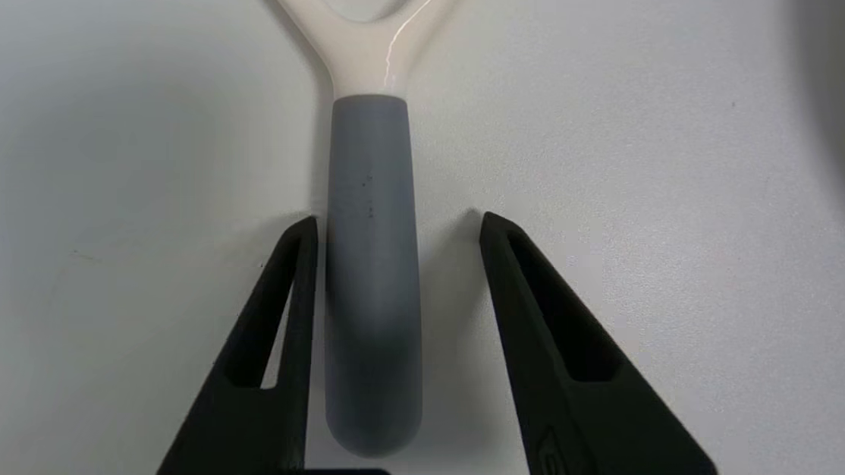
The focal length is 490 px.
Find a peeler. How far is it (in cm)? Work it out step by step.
Position in the image: (370, 265)
Edge pixels: (365, 21), (365, 454)
Apparent size = 454 - 21 = 433 px
Real size: about 10.9 cm
Depth = focal length * real size / apparent size = 490 * 10.9 / 433 = 12.3 cm
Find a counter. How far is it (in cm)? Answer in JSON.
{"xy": [64, 202], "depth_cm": 13.3}
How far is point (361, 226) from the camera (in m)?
0.116
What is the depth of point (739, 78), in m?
0.121
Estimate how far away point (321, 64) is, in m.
0.127
